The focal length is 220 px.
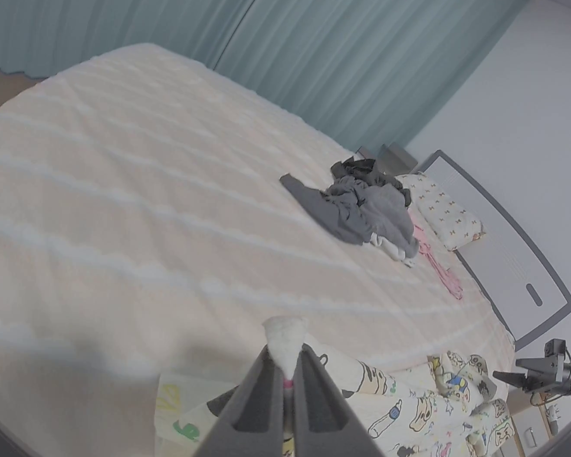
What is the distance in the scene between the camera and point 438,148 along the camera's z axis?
1.563 meters

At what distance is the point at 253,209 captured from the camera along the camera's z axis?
1.048 ft

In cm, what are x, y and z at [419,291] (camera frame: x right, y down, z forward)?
(31.8, 15.0, 47.6)

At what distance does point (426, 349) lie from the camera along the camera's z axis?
13.02 inches

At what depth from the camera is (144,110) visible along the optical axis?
1.075 feet

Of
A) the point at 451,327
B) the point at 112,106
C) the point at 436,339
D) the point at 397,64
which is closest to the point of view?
the point at 112,106

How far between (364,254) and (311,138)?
2.108 feet

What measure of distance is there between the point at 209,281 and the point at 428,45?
1.970m

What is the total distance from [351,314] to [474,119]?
200.1 centimetres

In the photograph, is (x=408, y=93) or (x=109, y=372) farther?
(x=408, y=93)

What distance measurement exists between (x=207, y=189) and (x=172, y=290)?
15.5 cm

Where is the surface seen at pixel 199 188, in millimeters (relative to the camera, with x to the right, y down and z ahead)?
(-112, -53, 282)

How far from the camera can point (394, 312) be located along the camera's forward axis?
13.74 inches

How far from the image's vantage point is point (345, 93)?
4.434ft

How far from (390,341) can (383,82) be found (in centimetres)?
167.2

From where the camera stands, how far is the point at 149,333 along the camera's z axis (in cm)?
13.9

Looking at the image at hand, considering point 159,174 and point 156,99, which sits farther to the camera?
point 156,99

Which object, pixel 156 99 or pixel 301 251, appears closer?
pixel 301 251

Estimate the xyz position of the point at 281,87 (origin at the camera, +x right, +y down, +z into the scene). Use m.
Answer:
(-0.023, -0.850, 1.221)

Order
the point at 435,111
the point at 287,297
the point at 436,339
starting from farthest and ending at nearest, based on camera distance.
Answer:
the point at 435,111, the point at 436,339, the point at 287,297

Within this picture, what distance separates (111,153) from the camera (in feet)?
0.741

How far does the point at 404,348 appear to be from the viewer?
0.979ft

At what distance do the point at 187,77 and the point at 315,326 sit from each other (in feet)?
2.410
